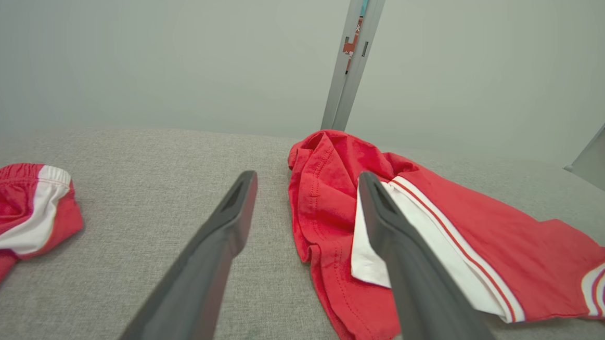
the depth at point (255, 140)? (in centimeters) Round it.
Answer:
37
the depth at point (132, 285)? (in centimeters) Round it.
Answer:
17
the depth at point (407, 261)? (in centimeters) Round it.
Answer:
7
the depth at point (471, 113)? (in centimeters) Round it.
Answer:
77
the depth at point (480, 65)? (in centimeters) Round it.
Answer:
69
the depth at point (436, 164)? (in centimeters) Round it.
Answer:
41
